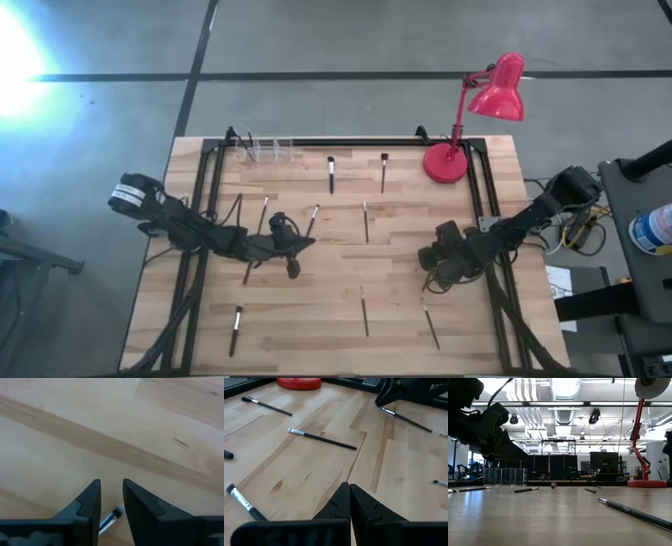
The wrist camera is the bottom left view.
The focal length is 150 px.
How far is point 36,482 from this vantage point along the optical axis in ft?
0.383

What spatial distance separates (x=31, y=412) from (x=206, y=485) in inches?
6.22

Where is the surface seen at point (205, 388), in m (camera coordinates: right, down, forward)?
(0.084, -0.067, 0.142)

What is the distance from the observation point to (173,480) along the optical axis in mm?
124

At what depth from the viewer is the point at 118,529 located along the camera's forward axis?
11.5cm

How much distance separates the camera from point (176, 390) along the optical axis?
0.458 ft

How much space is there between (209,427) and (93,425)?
99 millimetres

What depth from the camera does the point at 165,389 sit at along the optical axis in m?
0.139

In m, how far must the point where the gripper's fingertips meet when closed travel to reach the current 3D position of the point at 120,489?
0.012

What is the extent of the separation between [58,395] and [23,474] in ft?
0.248

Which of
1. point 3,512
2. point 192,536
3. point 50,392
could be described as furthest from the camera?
point 50,392

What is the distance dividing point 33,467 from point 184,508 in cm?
12.3

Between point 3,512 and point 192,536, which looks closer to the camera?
point 192,536

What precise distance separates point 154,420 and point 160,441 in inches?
0.76

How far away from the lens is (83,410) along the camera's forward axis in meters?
0.131

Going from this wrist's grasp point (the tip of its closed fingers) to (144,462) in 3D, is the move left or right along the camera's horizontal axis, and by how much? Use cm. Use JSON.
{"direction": "right", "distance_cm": 2.4}

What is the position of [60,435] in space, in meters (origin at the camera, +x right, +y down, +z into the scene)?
(-0.043, -0.023, 0.125)

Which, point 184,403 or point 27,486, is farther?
point 184,403

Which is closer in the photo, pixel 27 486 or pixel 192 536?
pixel 192 536

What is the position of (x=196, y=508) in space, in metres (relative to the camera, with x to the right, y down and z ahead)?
(0.064, 0.035, 0.122)

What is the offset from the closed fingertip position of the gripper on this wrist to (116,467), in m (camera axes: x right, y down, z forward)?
(0.002, -0.013, 0.014)

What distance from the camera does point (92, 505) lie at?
68 millimetres

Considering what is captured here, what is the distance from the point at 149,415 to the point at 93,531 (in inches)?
4.12

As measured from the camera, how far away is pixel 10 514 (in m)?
0.111

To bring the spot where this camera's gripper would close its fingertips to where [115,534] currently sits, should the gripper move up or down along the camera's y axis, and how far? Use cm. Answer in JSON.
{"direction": "down", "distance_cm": 3.7}

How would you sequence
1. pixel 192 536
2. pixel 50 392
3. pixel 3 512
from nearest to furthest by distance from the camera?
1. pixel 192 536
2. pixel 3 512
3. pixel 50 392

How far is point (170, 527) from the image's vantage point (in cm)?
5.3
